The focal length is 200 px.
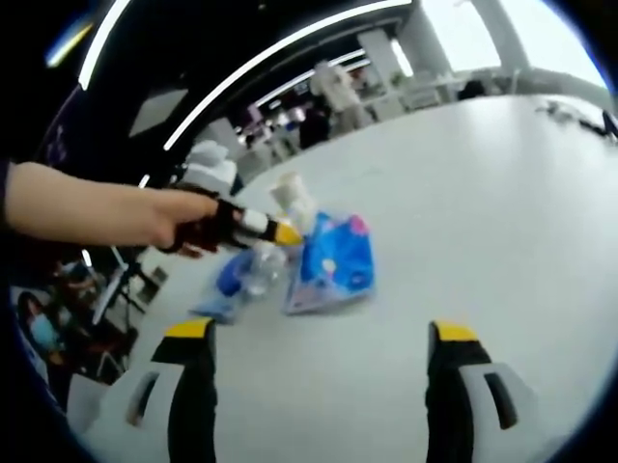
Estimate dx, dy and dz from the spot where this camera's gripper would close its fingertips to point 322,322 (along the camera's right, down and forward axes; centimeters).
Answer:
(-0.9, 3.4, 6.6)

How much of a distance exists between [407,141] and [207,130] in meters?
5.53

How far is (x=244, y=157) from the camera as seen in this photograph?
8.924ft

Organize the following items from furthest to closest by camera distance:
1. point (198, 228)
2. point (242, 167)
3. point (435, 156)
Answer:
point (242, 167) > point (435, 156) > point (198, 228)

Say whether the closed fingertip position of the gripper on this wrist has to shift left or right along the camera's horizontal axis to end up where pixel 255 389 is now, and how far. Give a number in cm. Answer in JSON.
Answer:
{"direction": "left", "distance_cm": 7.6}

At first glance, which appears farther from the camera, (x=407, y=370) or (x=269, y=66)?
(x=269, y=66)

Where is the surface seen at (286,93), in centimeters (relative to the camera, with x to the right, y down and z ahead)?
(-55.5, -235.9, 281.0)

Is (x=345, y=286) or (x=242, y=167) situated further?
(x=242, y=167)

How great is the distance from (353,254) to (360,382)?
5.74 inches

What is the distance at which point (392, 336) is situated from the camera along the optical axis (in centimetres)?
14.9

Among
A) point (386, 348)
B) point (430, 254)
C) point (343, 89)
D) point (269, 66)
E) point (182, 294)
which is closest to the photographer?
point (386, 348)

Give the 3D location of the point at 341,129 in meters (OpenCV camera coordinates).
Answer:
(0.288, -1.378, 2.451)

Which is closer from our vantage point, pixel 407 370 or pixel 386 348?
pixel 407 370

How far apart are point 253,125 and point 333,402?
12.161ft

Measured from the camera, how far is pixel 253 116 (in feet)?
9.59

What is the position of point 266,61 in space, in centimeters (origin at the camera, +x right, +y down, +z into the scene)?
(-128.4, -415.6, 349.1)

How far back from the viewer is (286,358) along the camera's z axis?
17.5 centimetres

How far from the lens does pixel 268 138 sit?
3.15 metres

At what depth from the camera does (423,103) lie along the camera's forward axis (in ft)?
7.33

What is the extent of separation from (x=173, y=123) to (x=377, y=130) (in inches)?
197.32

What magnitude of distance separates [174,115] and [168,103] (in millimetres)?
1383

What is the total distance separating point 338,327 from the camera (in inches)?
7.13

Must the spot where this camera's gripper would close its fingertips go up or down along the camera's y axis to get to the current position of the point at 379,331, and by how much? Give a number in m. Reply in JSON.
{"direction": "down", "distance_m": 0.029}

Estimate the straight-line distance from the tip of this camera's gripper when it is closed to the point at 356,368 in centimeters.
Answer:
5.9

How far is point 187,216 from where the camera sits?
0.603ft

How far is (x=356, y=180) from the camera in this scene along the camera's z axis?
1.390 feet

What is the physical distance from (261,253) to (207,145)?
16.5 centimetres
